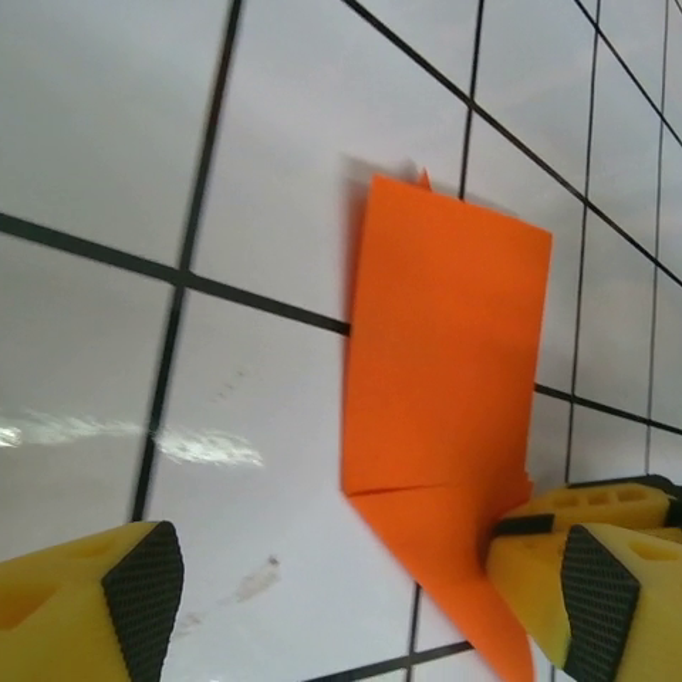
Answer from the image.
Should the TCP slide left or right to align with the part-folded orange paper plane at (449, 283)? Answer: Right
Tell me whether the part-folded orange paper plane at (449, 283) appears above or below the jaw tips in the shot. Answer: Above
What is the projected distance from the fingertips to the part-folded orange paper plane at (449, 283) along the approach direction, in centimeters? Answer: 11.6 centimeters
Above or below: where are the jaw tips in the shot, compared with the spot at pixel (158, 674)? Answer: Above
